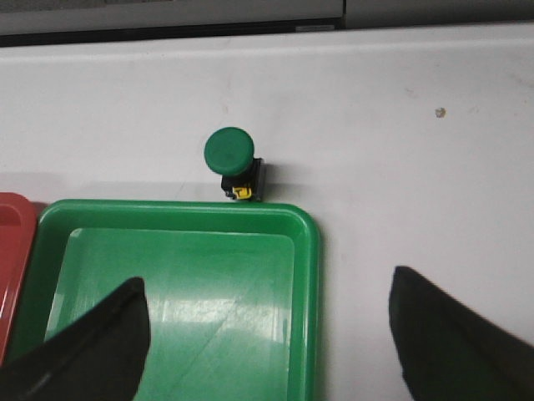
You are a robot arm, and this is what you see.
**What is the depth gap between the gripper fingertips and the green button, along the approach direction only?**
20 centimeters.

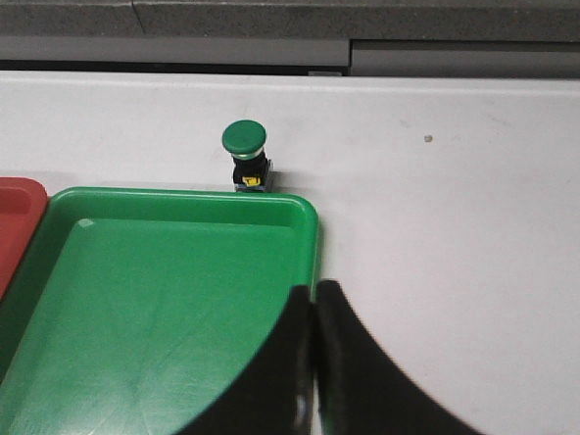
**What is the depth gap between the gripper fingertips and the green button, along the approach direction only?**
30 centimeters.

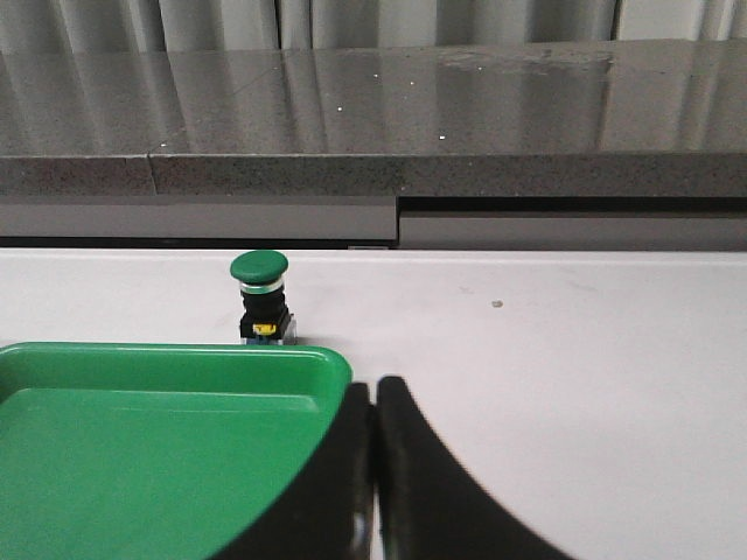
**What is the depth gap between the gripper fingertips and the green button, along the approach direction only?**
25 centimeters.

